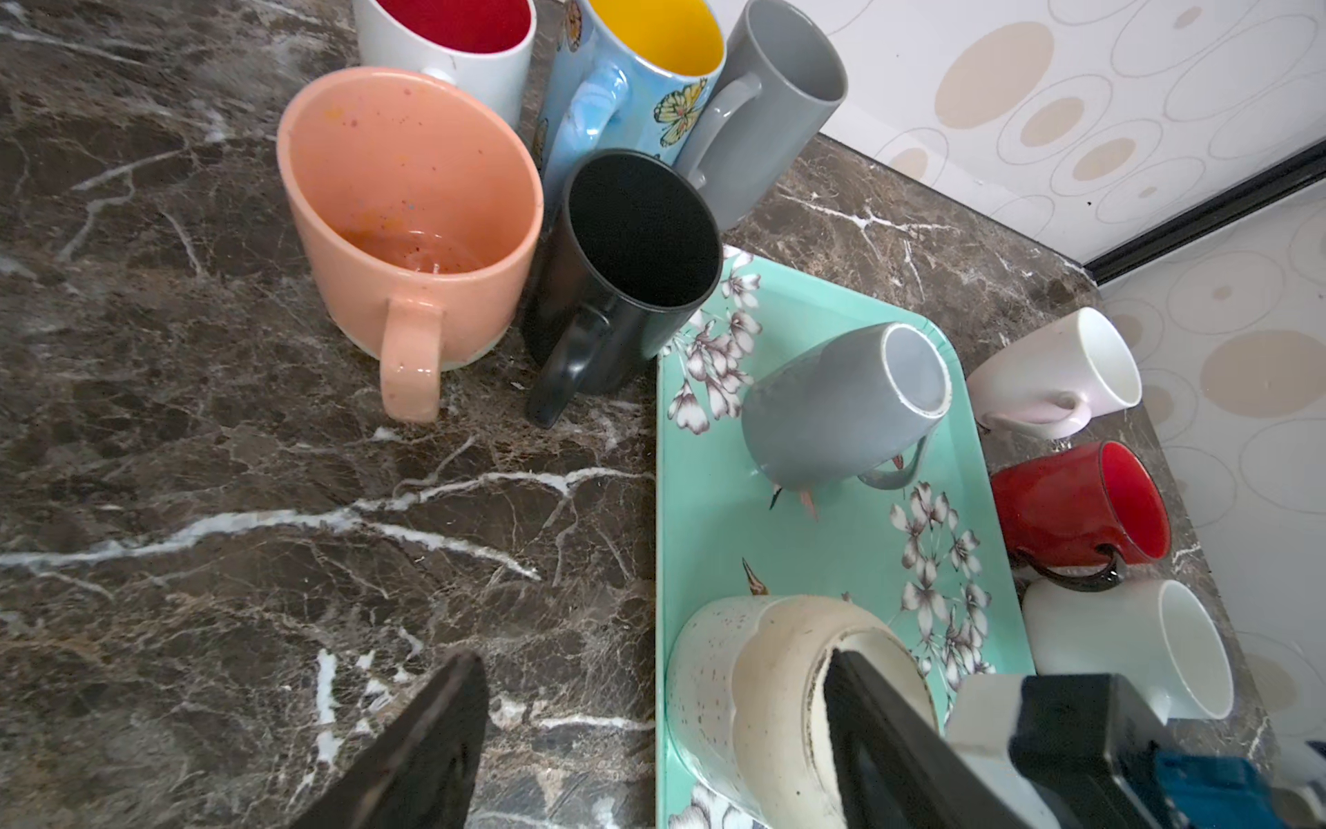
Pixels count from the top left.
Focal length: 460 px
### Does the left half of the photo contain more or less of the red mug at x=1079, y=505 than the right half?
less

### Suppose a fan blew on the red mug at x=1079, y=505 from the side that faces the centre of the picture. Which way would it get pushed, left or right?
right

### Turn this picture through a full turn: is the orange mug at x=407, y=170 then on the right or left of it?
left

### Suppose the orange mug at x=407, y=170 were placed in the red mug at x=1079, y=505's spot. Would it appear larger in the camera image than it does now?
no

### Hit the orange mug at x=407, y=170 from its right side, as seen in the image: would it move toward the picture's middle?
no

